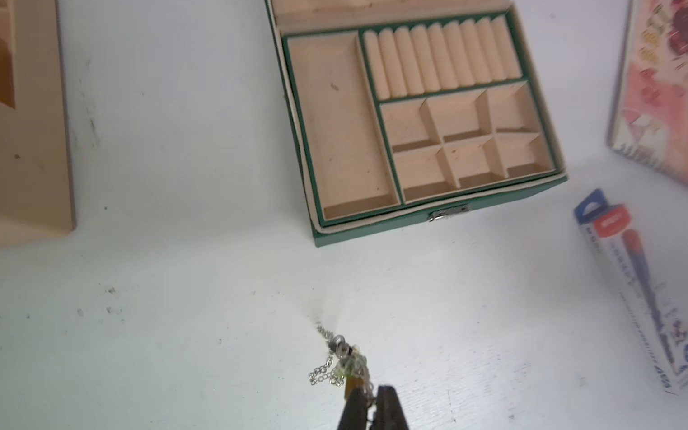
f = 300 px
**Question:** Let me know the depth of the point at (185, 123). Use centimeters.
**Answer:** 30.7

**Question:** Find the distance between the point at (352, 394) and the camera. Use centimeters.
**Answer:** 8.6

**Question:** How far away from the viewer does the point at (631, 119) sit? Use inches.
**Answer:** 12.8

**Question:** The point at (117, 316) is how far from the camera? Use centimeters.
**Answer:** 27.3

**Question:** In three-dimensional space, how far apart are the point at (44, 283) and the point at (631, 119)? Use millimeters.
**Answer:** 604

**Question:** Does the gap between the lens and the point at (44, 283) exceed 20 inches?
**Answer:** No

